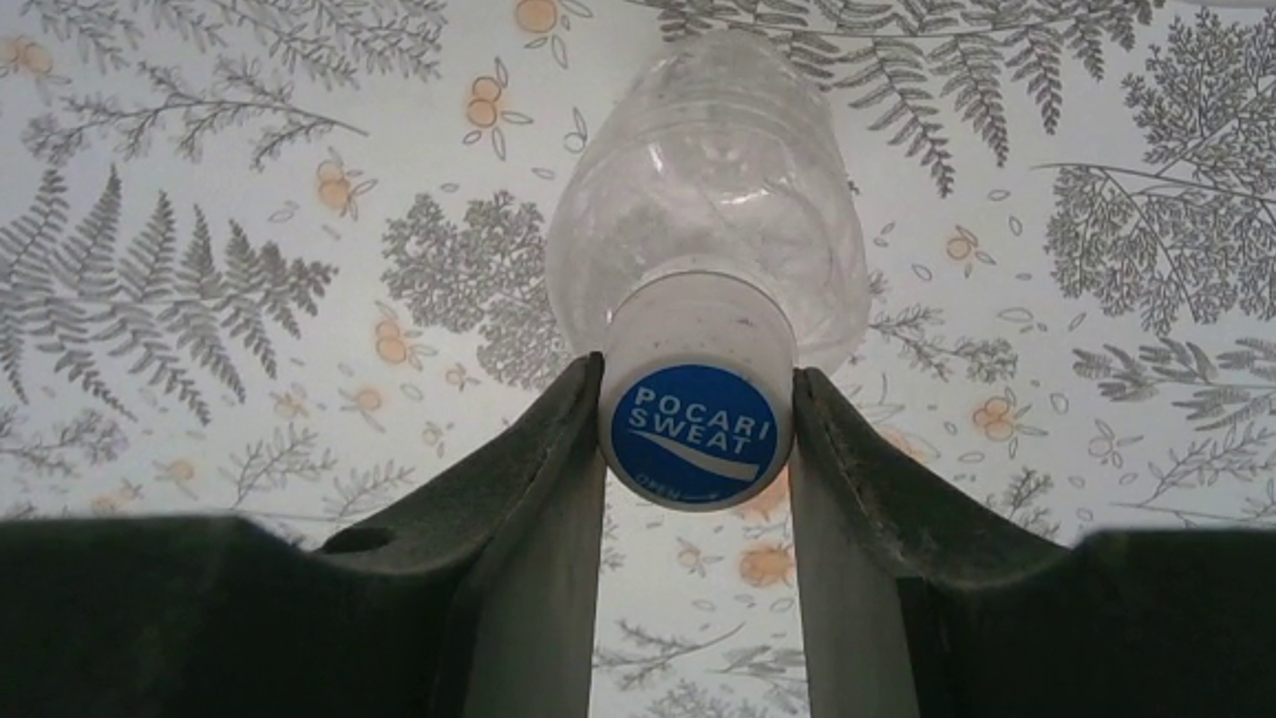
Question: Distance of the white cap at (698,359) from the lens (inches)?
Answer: 4.8 inches

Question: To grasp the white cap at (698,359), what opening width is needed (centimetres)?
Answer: 2.7 centimetres

